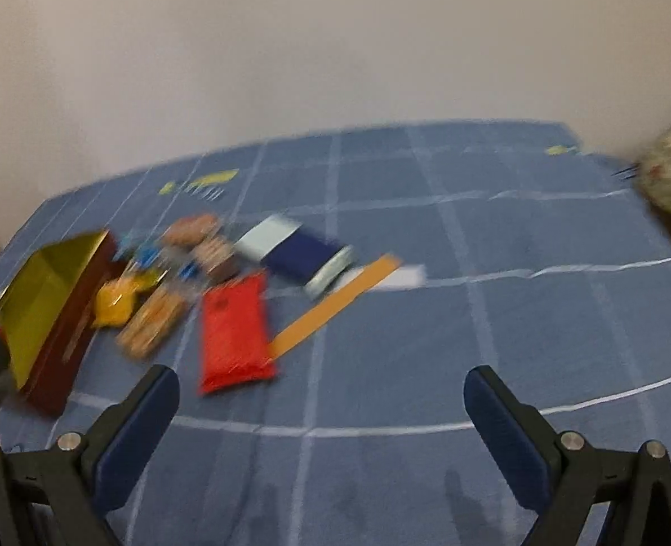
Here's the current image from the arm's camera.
The spot at pixel (430, 311) lies at roughly 26.3 centimeters from the camera.
The spot at pixel (270, 158) appears at a camera distance of 52.3 centimeters.
From the camera, the spot at pixel (220, 78) is more distant than the spot at pixel (349, 479) by 31.4 centimeters.
Seen from the camera, the spot at pixel (559, 229) lies at a depth of 30.3 centimeters.
Along the camera's viewing axis, the spot at pixel (585, 285) is 24.7 centimeters out.
